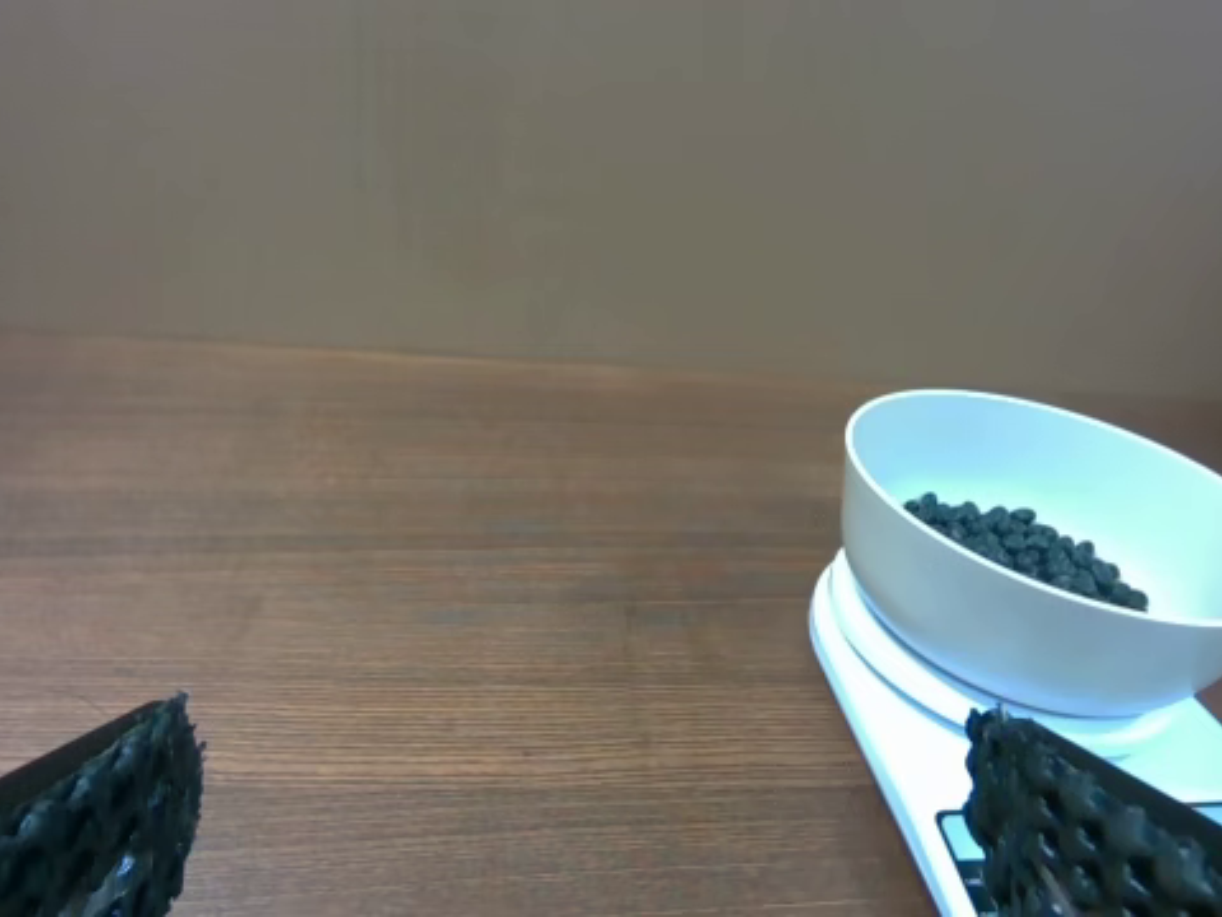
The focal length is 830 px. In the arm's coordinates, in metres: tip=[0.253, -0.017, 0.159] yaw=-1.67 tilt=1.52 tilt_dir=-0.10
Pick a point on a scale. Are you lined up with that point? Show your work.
Scale: at (905, 739)
Spot straight below the gripper: below the image
Offset right in the image ~ 0.125 m
Offset up in the image ~ 0.146 m
Image right, in the arm's axes = (cos(yaw), sin(yaw)) = (cos(-1.67), sin(-1.67)) = (-0.099, -0.995)
Image up, in the arm's axes = (-sin(yaw), cos(yaw)) = (0.995, -0.099)
Move = offset right * image right + offset up * image up = 0.125 * (-0.099, -0.995) + 0.146 * (0.995, -0.099) = (0.133, -0.139) m
Target = tip + move = (0.253, -0.017) + (0.133, -0.139) = (0.386, -0.156) m
Distance to move = sqrt(0.133**2 + (-0.139)**2) = 0.192 m
Lined up (within 0.02 m)? 0.192 >= 0.02, so no
